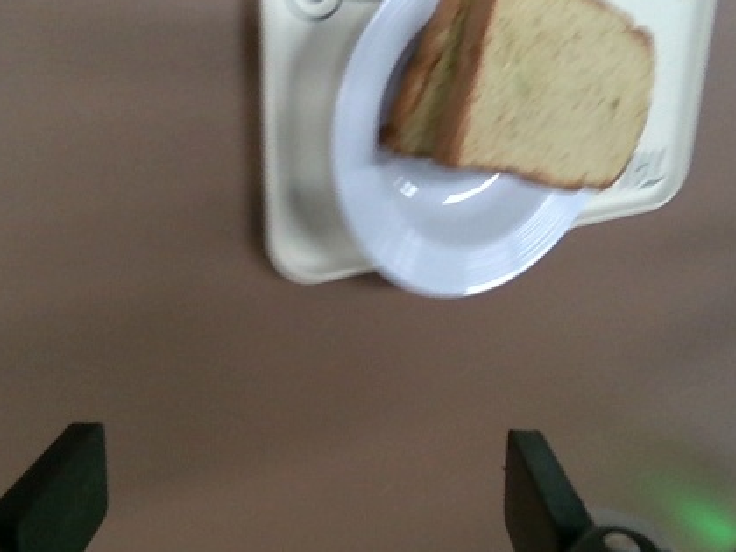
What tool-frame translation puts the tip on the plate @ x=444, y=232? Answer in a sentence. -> For the tool tip to get to the plate @ x=444, y=232, move it 7.3 centimeters to the right, 2.1 centimeters up and 29.7 centimeters forward.
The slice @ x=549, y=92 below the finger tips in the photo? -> No.
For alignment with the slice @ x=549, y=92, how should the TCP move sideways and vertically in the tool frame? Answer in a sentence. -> Before approaching the slice @ x=549, y=92, the arm must first move 12.2 centimeters to the right and 10.9 centimeters up.
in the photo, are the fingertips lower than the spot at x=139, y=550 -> No.
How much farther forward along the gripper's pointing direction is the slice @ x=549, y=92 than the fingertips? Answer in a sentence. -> The approach-axis offset between the TCP and the slice @ x=549, y=92 is 22.9 centimeters.
